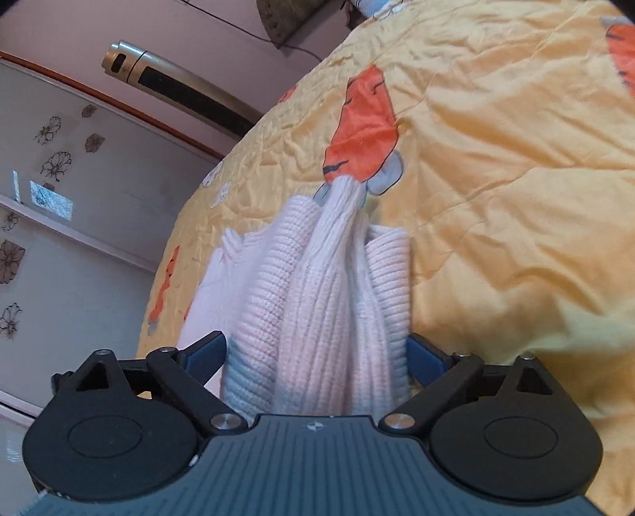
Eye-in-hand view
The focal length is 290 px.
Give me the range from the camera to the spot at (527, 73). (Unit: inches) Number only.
4.8

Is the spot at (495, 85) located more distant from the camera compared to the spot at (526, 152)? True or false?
True.

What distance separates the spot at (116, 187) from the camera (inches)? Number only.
41.6

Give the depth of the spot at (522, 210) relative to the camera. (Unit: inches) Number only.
4.3

